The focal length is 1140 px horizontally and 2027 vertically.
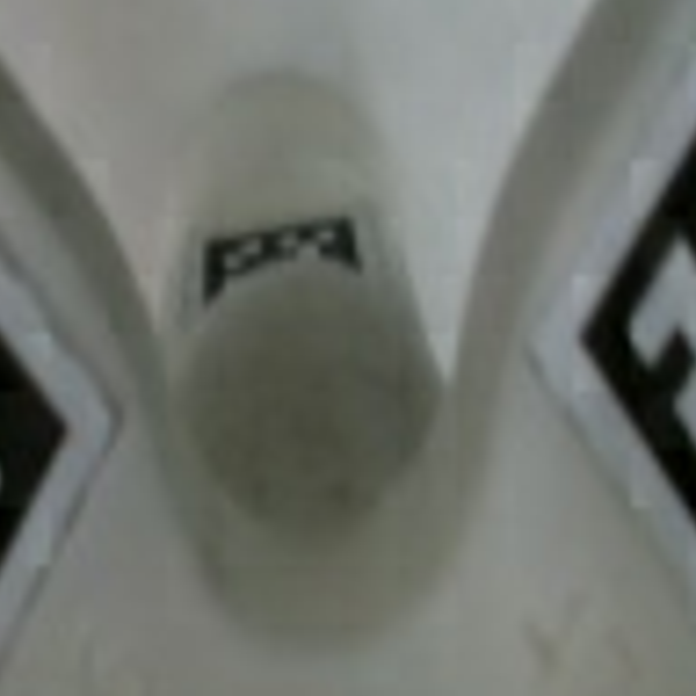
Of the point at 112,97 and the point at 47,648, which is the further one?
the point at 112,97

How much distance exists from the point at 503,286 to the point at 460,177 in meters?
0.109

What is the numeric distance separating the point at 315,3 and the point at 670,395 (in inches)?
4.32

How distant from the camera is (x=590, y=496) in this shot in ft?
0.275

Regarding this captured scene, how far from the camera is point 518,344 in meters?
0.081

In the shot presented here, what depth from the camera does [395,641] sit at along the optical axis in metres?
0.085

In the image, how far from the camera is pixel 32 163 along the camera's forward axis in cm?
7.8

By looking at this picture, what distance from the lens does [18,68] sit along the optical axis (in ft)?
0.592

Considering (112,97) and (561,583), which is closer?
(561,583)

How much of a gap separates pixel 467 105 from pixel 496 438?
11.1 cm

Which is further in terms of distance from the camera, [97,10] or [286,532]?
[97,10]

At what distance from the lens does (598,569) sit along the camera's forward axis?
8.5 centimetres

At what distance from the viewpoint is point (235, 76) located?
0.184 m

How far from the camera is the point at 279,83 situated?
0.185 metres

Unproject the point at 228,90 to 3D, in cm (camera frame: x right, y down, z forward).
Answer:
(-1.9, -2.3, 18.5)

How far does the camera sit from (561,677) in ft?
0.285

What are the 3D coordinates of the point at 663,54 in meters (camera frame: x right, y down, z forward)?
(0.020, -0.011, 0.078)

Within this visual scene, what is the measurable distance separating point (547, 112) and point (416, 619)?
23 millimetres

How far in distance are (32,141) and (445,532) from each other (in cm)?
3.4

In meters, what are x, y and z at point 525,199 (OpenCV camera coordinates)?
(0.012, -0.006, 0.083)
